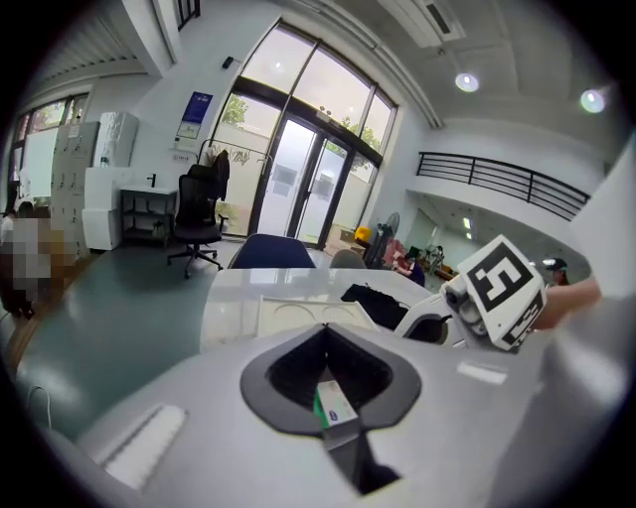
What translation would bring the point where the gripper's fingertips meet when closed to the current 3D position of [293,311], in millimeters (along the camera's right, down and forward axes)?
(-62, 67, 182)

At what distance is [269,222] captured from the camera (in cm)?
264.6

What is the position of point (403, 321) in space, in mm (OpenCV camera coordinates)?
(116, 96, 181)

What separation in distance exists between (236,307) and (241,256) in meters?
0.313

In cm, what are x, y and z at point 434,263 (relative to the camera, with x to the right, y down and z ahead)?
(417.3, 39.3, 467.4)

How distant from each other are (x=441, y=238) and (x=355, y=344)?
21.624 feet

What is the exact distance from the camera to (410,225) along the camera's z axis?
4482 millimetres

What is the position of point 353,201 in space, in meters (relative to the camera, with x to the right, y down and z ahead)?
(0.775, -1.197, 3.363)

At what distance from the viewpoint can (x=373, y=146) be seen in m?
3.026

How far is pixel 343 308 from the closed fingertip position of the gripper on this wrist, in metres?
0.254

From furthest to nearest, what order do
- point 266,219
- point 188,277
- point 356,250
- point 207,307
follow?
point 356,250 > point 266,219 > point 188,277 > point 207,307

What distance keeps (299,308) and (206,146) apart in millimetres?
2439

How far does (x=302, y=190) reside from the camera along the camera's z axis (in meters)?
2.671

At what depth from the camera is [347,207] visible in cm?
333.0

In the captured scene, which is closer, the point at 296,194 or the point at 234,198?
the point at 234,198

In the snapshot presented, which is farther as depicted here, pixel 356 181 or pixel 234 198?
pixel 356 181

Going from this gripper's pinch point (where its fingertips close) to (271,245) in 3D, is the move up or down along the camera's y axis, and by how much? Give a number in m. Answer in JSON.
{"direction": "up", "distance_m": 0.087}

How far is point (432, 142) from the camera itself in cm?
312.5

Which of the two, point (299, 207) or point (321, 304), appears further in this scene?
point (299, 207)

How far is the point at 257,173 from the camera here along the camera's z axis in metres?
2.153

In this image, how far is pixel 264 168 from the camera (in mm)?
2175

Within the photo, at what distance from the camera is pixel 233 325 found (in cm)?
28.0

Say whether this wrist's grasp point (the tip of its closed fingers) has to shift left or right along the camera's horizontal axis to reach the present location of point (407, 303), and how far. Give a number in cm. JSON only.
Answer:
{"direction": "right", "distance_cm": 40.4}

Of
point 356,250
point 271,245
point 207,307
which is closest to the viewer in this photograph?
point 207,307

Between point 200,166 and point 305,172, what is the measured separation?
1.756m

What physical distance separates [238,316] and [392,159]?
4.141 meters

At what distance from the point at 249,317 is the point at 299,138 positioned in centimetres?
295.2
